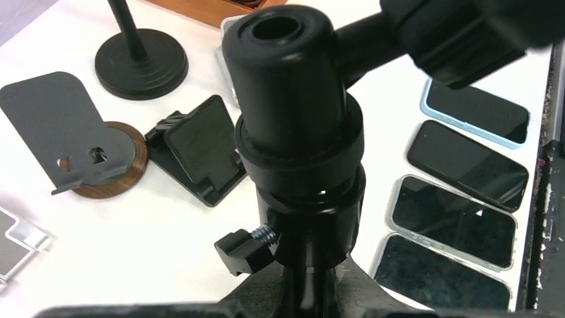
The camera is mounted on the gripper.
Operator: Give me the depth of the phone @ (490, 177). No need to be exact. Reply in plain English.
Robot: I'd estimate 437 millimetres.
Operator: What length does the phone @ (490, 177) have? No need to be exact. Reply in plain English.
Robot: It's 149 millimetres long.
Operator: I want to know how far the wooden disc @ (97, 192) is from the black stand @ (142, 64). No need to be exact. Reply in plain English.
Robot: The distance is about 177 millimetres.
